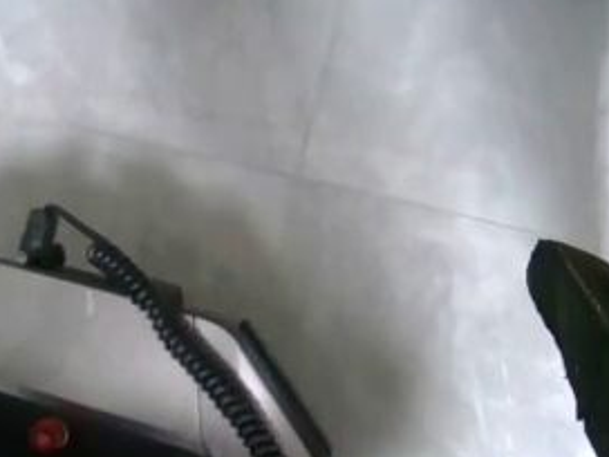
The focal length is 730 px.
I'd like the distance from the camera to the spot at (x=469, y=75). about 74.7 centimeters
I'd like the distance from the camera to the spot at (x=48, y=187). about 78.4 centimeters
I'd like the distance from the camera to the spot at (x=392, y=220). about 74.2 centimeters
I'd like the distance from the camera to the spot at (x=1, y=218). about 78.6 centimeters
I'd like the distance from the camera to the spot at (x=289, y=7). about 77.0 centimeters
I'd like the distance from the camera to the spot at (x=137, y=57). about 78.4 centimeters
